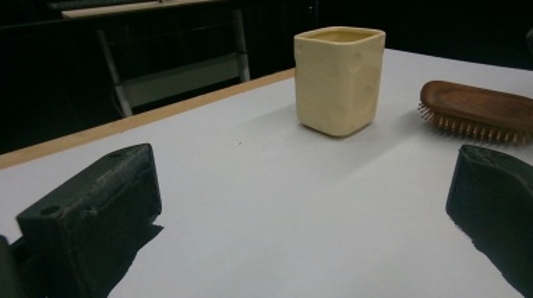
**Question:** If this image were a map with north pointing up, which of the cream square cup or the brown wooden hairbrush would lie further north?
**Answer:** the cream square cup

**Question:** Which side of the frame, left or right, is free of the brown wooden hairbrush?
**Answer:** left

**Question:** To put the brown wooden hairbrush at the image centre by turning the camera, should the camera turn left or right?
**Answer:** right

